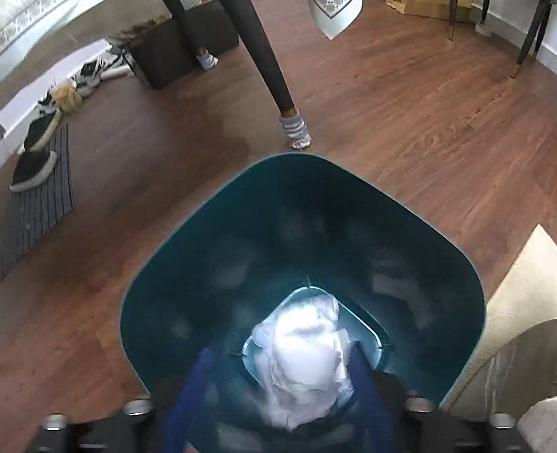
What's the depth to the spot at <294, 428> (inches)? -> about 13.7 in
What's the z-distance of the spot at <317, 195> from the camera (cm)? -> about 28.1 cm
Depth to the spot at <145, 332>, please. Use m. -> about 0.219 m
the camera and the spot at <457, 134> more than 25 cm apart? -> yes
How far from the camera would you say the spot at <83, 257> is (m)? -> about 0.593 m
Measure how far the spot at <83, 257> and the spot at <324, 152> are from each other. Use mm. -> about 600 mm
